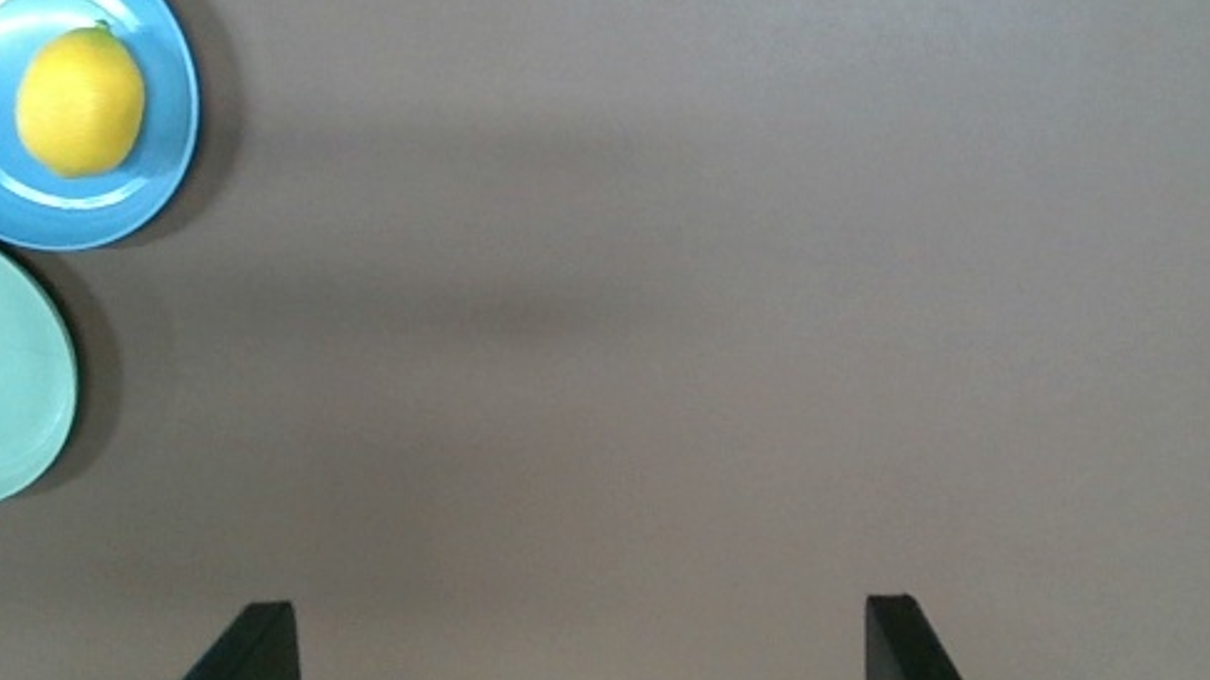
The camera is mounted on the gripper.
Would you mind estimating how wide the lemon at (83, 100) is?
Roughly 7.9 cm.
